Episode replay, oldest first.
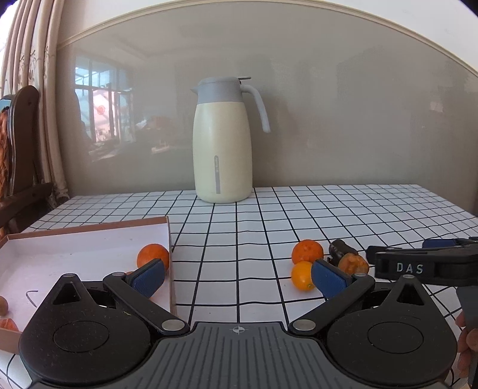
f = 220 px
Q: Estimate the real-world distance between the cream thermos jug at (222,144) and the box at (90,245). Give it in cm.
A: 31.1 cm
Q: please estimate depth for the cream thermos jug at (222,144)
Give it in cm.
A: 43.8 cm
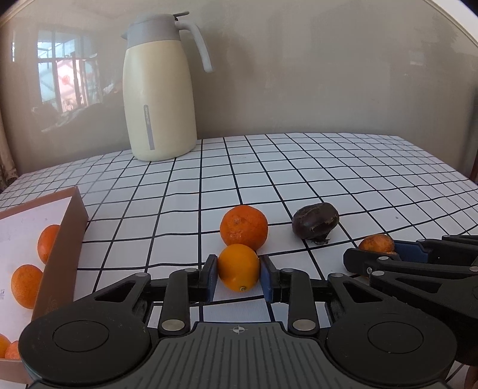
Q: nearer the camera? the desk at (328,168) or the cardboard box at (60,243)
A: The cardboard box
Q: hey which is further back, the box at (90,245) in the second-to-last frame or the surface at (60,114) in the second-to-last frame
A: The surface at (60,114) in the second-to-last frame
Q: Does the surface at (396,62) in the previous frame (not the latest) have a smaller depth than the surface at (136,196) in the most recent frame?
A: No
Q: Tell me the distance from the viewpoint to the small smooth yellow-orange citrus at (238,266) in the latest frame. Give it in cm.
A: 13.4 cm
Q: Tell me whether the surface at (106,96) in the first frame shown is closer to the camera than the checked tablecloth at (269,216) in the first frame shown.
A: No
